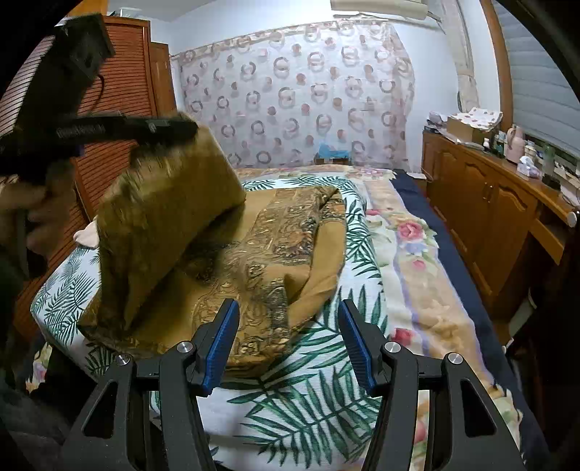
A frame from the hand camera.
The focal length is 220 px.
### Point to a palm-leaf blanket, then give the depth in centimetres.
x=300, y=405, 11.0 cm

